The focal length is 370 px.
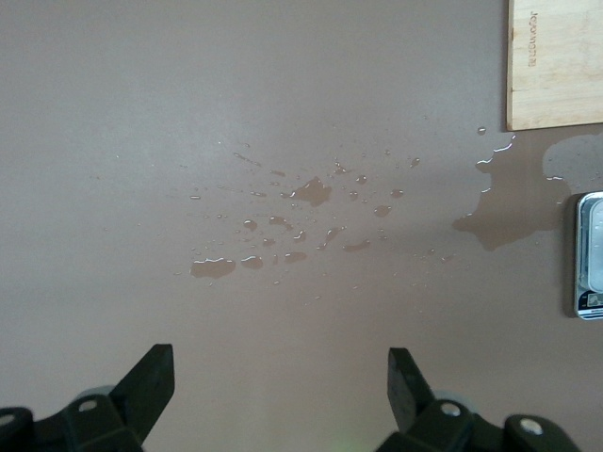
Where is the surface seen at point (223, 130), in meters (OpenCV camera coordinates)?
(-0.120, -0.148, 0.543)

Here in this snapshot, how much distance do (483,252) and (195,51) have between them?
53.2cm

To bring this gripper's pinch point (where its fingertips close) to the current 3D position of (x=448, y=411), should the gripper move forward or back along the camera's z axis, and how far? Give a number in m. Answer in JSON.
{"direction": "back", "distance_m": 0.061}

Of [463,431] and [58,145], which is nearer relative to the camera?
[463,431]

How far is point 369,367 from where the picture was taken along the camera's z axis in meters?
0.619

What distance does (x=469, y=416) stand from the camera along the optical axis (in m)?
0.101

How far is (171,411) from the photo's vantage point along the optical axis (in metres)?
0.642

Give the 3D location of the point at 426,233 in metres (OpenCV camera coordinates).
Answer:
(0.191, 0.005, 0.571)

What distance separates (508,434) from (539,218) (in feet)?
1.858

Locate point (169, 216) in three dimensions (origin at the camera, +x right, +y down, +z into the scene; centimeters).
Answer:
(-21.2, -2.2, 57.0)

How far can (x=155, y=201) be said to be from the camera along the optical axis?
56.6cm

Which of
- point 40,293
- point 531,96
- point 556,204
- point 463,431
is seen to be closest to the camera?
point 463,431

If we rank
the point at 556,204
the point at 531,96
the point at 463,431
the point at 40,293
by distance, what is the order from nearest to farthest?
the point at 463,431 < the point at 531,96 < the point at 556,204 < the point at 40,293

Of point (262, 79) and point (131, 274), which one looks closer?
point (262, 79)

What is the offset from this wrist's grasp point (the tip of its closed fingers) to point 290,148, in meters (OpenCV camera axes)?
(-0.010, -0.185, 0.383)

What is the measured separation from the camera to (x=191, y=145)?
54.8 centimetres

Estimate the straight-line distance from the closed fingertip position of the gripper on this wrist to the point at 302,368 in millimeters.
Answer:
489

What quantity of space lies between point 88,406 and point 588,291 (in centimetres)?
68.2

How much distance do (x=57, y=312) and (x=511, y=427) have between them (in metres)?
0.697

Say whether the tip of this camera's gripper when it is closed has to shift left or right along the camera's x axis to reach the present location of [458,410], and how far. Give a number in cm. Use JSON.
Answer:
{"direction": "right", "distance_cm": 5.4}

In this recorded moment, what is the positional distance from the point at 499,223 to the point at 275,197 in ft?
1.153

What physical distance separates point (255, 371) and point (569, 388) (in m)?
0.540

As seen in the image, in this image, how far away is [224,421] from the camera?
64.5 centimetres

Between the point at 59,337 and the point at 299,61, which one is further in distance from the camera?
the point at 59,337

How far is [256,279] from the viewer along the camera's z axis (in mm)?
590

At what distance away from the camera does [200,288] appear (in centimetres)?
59.5

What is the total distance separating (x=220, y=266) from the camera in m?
0.586
